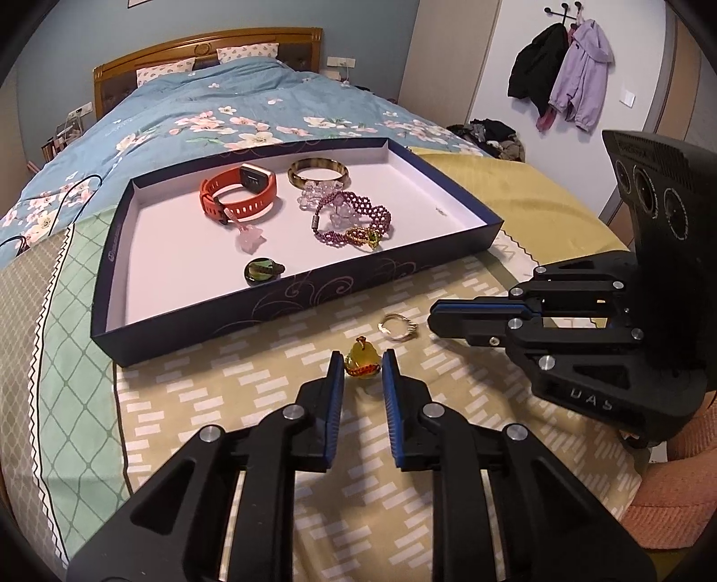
How much distance separates the camera from the spot at (240, 86)? A rough figure will do.
109 cm.

How far would I have to move to get from the spot at (256, 295) to the spot at (305, 440) in a straight line? A rough figure will do.
8 cm.

Compute the depth of the spot at (305, 440) in camera coordinates. A rough figure will do.
7 cm.

Give me the range from the camera to the spot at (254, 335). A rough figure will do.
14 cm.

For the log: distance between the spot at (240, 86) and the spot at (303, 233)? A rough figure will do.
152 cm.

